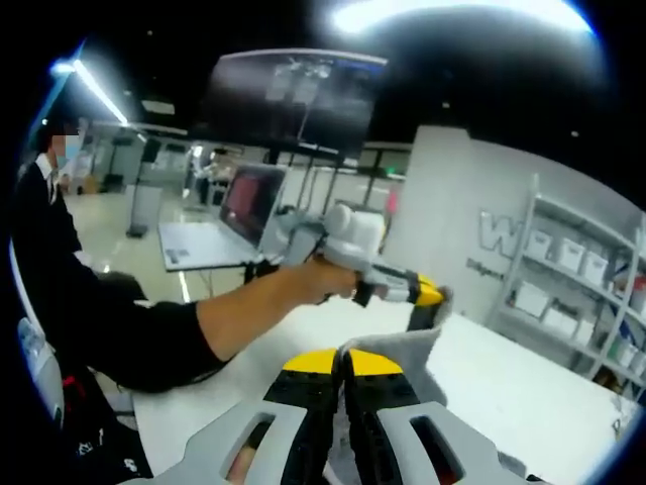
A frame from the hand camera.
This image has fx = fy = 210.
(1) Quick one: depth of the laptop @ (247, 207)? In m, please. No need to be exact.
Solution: 0.59
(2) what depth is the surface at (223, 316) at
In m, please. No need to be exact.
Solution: 0.26
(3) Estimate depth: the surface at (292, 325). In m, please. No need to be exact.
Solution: 0.52
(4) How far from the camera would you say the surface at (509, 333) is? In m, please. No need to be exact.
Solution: 1.76
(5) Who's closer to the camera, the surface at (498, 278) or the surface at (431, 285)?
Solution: surface at (431, 285)
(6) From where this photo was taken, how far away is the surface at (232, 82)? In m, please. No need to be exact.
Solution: 0.46
